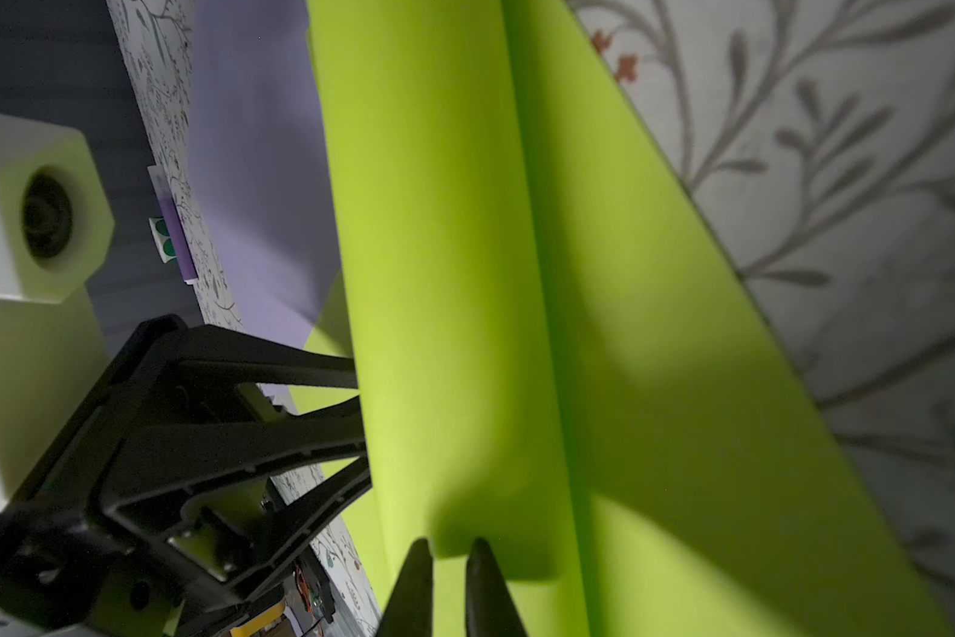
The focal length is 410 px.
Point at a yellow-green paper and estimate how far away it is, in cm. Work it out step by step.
Pixel: (593, 420)
Edges: (376, 499), (736, 281)
Size in the image = √((736 − 376)² + (499 − 281)²) = 421 px
Actual size ≈ 8.6 cm
Depth = focal length × actual size / size in the image = 410 × 8.6 / 421 = 8.4 cm
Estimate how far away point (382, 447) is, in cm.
9.7
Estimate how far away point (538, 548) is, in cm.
8.9
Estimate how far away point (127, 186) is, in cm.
54.2
